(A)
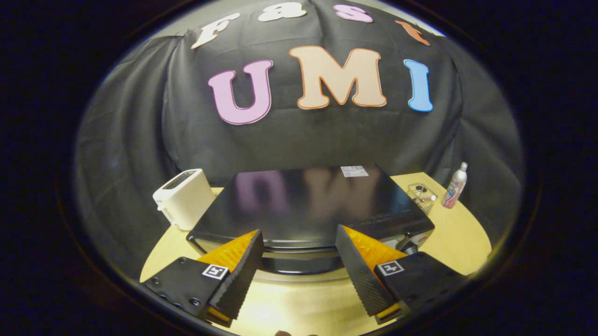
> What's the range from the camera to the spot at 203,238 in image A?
Roughly 5.5 in
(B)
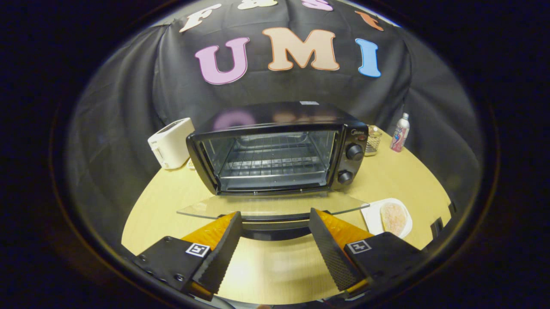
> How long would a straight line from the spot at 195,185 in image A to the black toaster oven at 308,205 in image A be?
Roughly 16.1 in
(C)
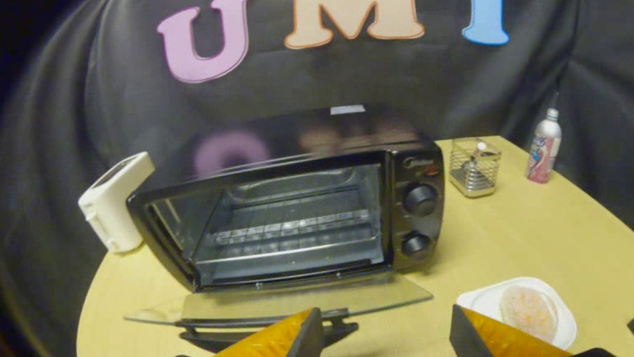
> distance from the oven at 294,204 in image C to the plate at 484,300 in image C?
Roughly 12.8 in
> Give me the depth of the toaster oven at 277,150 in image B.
Roughly 16.3 in
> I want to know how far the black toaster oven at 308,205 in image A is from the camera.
Roughly 7.7 in
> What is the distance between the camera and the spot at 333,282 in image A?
Roughly 8.7 in
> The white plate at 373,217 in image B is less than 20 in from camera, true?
Yes
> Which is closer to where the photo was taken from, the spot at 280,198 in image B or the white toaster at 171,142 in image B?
The spot at 280,198 in image B
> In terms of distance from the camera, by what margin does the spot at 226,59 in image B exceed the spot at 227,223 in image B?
Roughly 14.2 in
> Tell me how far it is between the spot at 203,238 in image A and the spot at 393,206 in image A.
Roughly 9.7 in
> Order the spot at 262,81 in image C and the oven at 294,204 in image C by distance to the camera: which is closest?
The oven at 294,204 in image C
